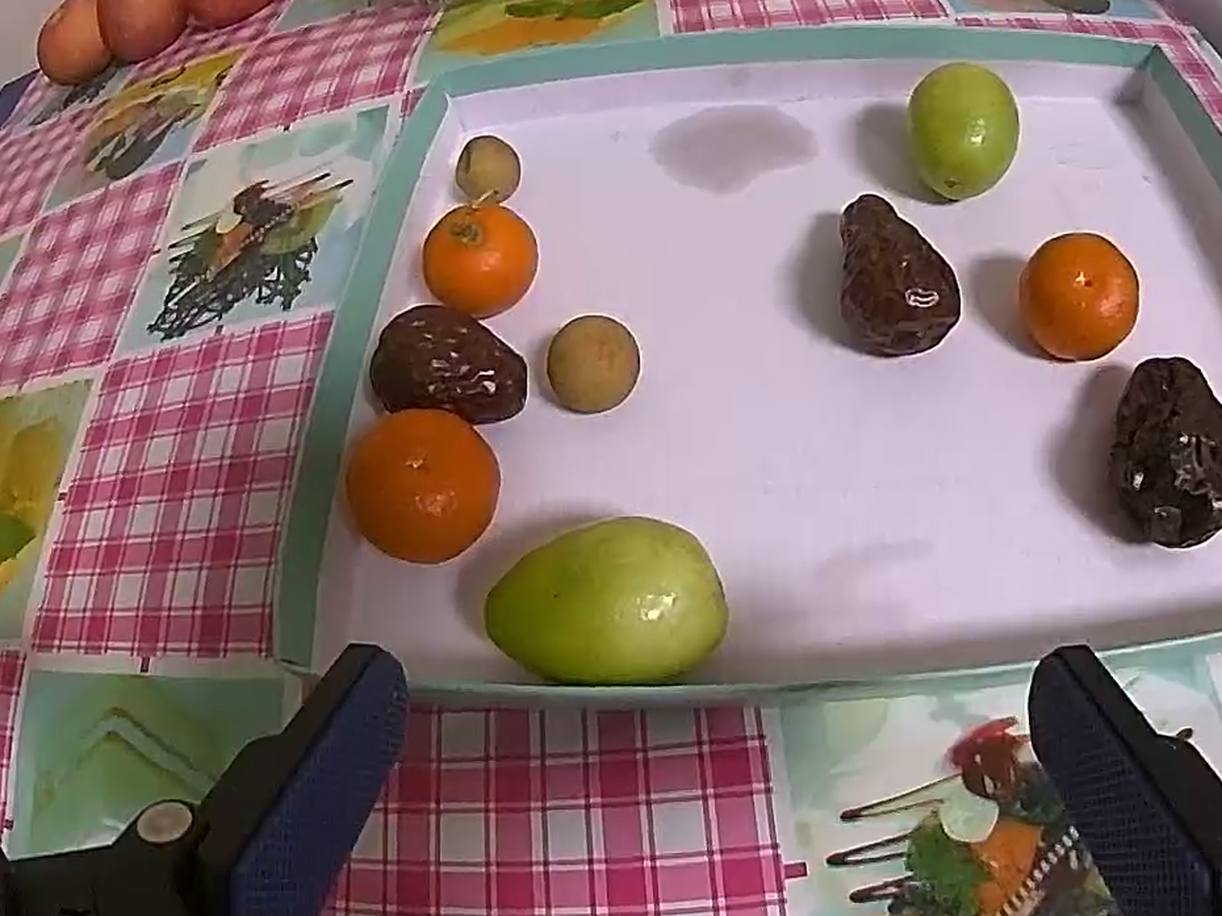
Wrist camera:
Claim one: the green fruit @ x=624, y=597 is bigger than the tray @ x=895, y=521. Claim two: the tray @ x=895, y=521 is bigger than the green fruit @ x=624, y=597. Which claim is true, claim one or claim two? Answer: Claim two.
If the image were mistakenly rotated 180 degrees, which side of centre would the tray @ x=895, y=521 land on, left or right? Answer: Left.
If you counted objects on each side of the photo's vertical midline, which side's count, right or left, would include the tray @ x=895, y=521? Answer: Right.
